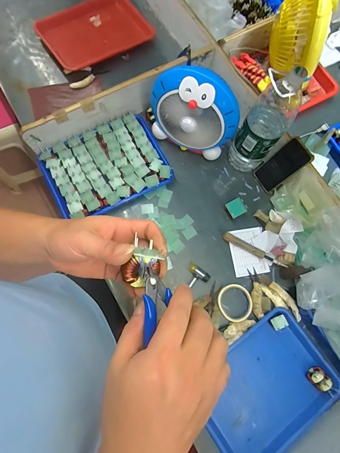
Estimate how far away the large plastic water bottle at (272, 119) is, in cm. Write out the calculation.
Edge pixels: (296, 66), (243, 171)
Actual size: about 29.8 cm
Size in the image = sqrt((296 - 243)^2 + (171 - 66)^2) = 118 px
Focal length: about 260 px
Depth = focal length * actual size / size in the image = 260 * 29.8 / 118 = 65.7 cm
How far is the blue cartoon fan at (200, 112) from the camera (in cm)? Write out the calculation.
Edge pixels: (207, 68), (207, 160)
Actual size: about 24.2 cm
Size in the image = 160 - 68 = 92 px
Depth = focal length * actual size / size in the image = 260 * 24.2 / 92 = 68.4 cm
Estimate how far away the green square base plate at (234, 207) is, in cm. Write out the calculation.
Edge pixels: (227, 213), (244, 203)
Actual size: about 5.2 cm
Size in the image = sqrt((244 - 227)^2 + (213 - 203)^2) = 20 px
Depth = focal length * actual size / size in the image = 260 * 5.2 / 20 = 67.6 cm
